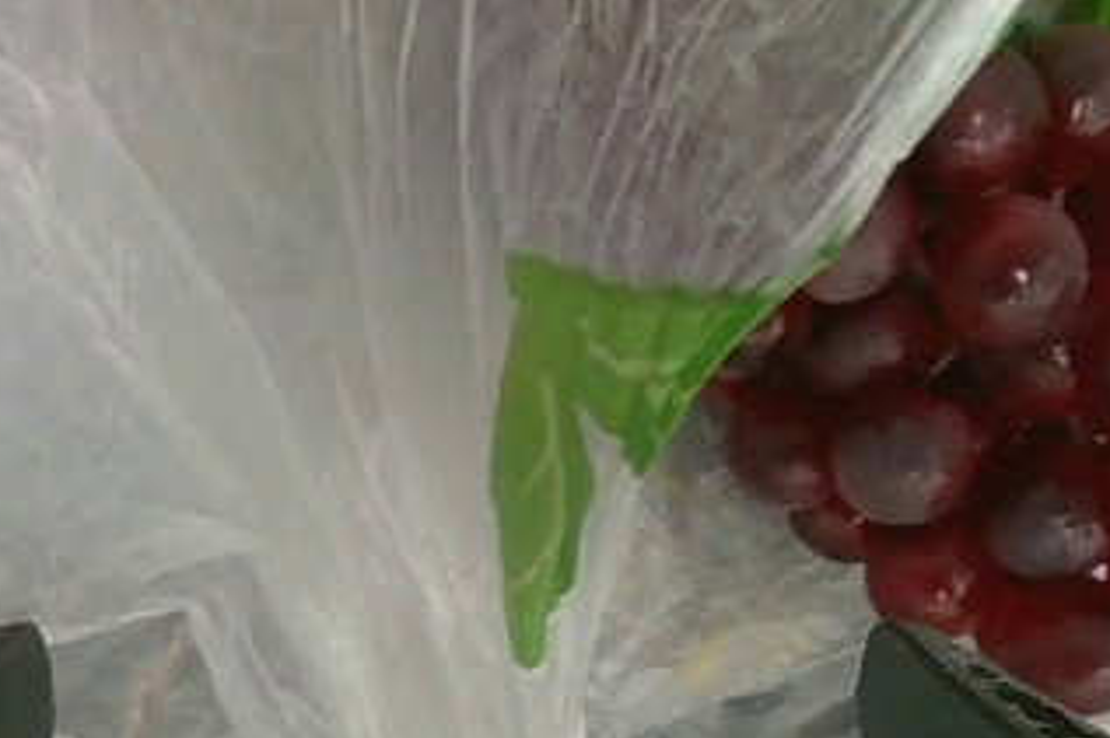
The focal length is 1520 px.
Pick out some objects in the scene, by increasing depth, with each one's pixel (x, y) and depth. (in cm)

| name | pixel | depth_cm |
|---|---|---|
| red round object | [1006, 267] | 20.1 |
| red round object | [989, 134] | 20.1 |
| red round object | [870, 260] | 20.5 |
| red round object | [1038, 379] | 21.4 |
| red round object | [894, 337] | 21.7 |
| red round object | [894, 456] | 21.8 |
| red round object | [936, 575] | 23.2 |
| red round object | [775, 442] | 23.6 |
| red round object | [828, 529] | 24.5 |

